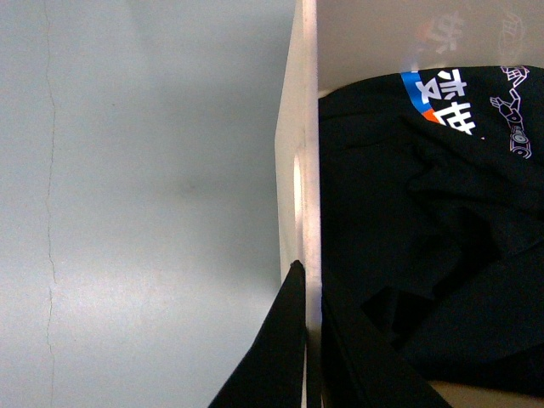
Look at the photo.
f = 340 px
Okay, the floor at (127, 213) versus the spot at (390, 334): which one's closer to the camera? The spot at (390, 334)
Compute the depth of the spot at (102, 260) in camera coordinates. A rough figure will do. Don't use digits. Thirty-two centimetres
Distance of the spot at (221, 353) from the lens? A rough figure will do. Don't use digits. Thirty-two centimetres
